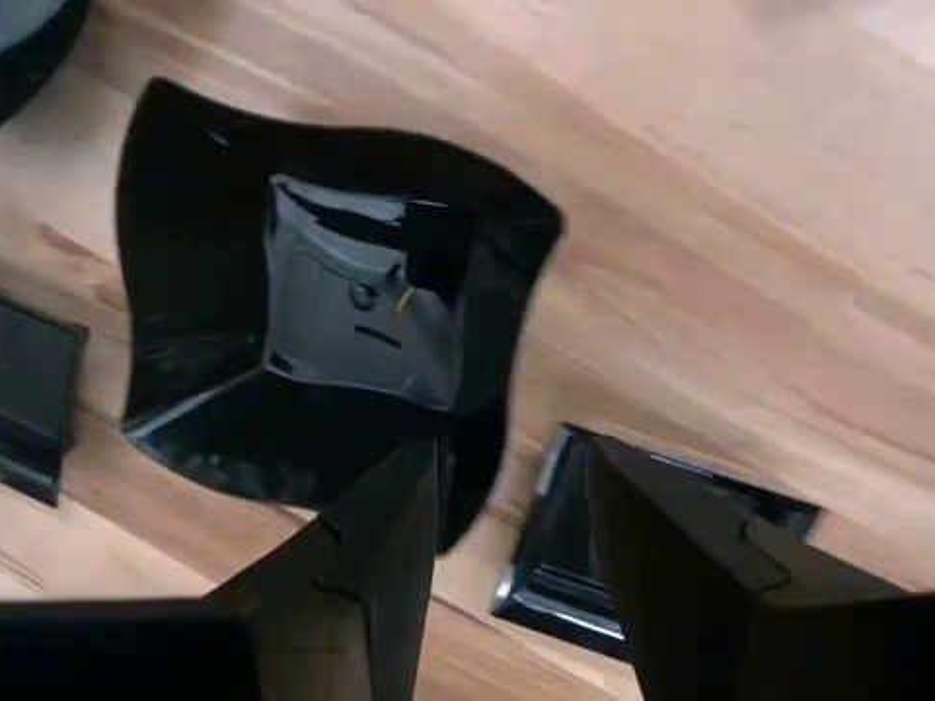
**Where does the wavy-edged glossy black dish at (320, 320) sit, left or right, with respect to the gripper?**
Left

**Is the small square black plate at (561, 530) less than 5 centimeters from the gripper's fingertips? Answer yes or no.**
No

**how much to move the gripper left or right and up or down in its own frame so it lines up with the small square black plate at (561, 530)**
1.7 centimeters to the right, 4.8 centimeters down

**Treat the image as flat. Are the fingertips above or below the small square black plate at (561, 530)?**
Above

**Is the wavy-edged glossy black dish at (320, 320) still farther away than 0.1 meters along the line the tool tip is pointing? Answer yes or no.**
No

